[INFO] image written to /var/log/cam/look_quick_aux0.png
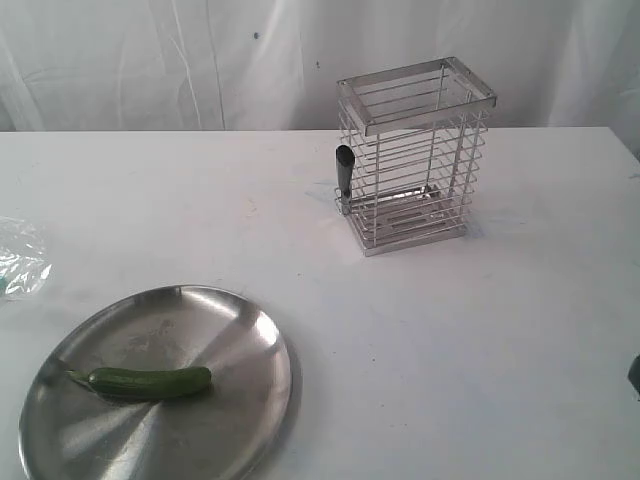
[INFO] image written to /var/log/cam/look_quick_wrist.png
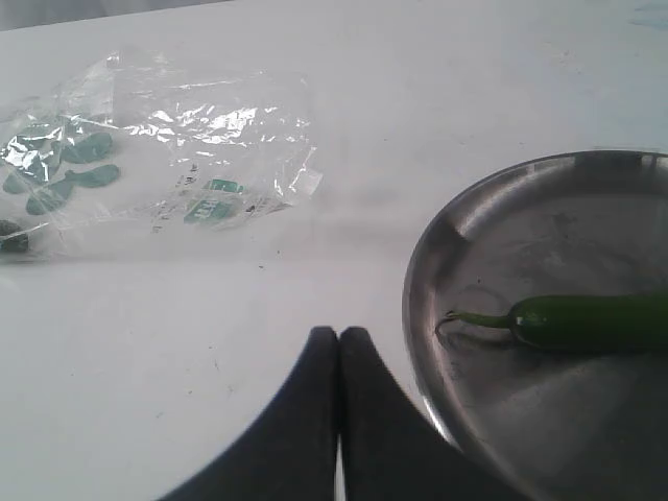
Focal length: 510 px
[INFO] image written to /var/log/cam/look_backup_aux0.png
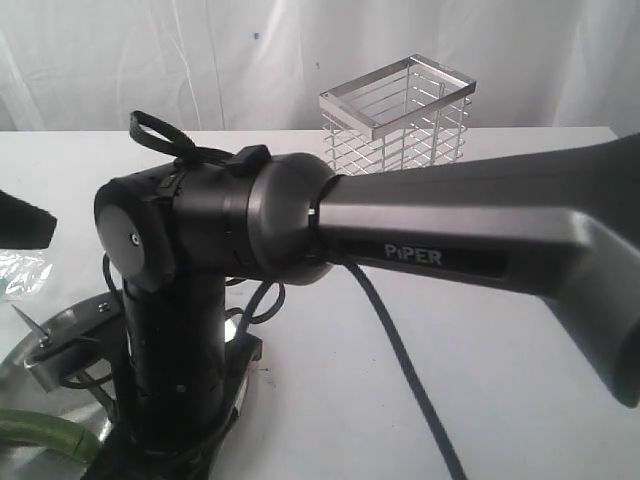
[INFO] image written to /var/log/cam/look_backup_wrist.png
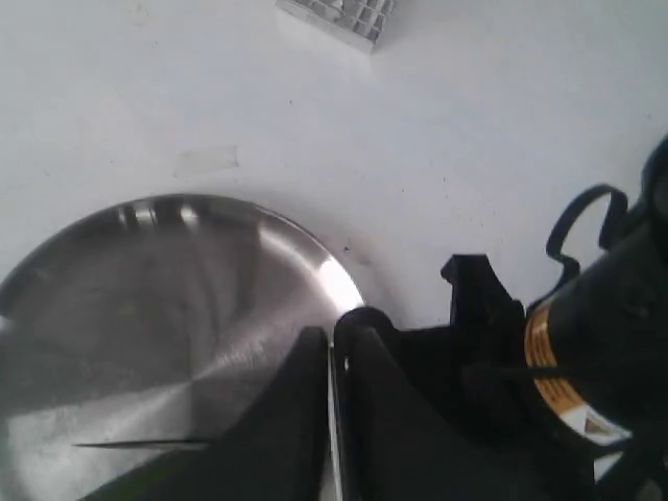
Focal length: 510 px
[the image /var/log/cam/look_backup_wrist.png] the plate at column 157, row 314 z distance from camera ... 14 inches
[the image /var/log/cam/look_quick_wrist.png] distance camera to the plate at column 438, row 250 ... 12 inches
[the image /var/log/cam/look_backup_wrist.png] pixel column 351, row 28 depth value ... 19 inches
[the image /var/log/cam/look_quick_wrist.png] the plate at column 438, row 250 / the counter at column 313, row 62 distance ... 11 inches
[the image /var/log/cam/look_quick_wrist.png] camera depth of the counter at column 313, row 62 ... 20 inches
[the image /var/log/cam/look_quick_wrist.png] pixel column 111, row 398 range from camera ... 10 inches
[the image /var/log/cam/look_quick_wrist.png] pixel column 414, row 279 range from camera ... 11 inches
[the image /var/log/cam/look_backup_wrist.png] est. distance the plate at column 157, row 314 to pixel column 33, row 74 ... 8 inches
